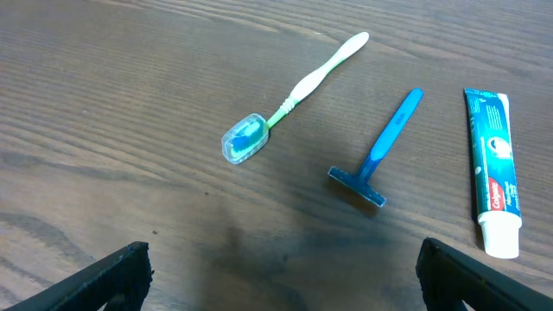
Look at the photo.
- Were this image turned on its side counterclockwise, would the teal Colgate toothpaste tube near 499,220 be shown below or above the green toothbrush near 244,138?
A: above
B: below
- A
- As a shutter curtain closes across the frame starting from the right, which is hidden last, the green toothbrush near 244,138 or the teal Colgate toothpaste tube near 499,220?
A: the teal Colgate toothpaste tube
B: the green toothbrush
- B
- Would a line sliding down from the top of the photo reach the green toothbrush near 244,138 before the teal Colgate toothpaste tube near 499,220?
A: no
B: yes
- B
